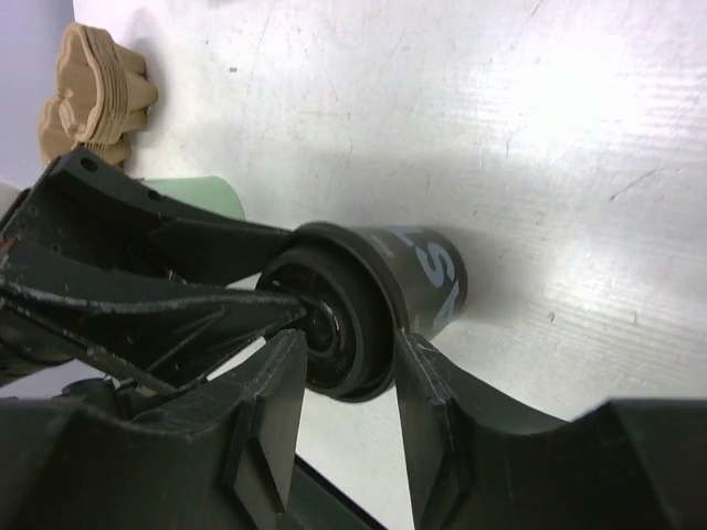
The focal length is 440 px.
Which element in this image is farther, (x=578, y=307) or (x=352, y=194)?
(x=352, y=194)

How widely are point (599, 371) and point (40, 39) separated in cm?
78.6

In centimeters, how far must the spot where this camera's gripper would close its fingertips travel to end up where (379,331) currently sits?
4.0

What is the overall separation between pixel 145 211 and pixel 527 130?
196 millimetres

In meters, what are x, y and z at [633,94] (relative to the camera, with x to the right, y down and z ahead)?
(0.124, -0.075, 0.189)

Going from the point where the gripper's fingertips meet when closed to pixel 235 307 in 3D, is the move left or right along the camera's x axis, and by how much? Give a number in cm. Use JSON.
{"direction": "left", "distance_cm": 5.0}

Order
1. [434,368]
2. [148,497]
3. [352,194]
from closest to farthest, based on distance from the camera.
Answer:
[148,497], [434,368], [352,194]

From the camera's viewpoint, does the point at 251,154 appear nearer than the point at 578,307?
No

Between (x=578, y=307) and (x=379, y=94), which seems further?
(x=379, y=94)

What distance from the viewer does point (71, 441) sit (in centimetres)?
3.4

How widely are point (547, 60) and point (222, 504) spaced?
0.230m

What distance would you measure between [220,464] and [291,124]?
31.5cm

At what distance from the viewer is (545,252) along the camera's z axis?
22.7cm

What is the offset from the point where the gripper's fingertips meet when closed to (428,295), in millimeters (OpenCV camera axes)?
(40, -3, 60)

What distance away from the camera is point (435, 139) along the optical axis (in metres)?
0.259

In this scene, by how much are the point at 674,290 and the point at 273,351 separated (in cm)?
18.1

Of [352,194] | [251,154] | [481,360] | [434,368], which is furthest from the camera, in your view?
[251,154]

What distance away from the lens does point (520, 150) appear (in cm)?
22.7

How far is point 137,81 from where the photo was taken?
0.458m

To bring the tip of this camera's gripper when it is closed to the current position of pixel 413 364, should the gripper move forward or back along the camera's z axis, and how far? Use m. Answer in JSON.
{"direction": "back", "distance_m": 0.042}

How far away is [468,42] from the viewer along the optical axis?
0.771 feet

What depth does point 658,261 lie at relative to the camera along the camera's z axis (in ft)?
0.634

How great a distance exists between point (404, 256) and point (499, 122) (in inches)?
3.70

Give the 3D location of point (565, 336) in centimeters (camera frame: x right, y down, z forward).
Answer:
(11.2, 3.8, 22.7)

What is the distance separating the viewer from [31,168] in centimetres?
64.5

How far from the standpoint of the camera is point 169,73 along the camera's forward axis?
1.487ft

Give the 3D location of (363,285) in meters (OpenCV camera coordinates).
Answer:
(0.005, 0.009, 0.185)
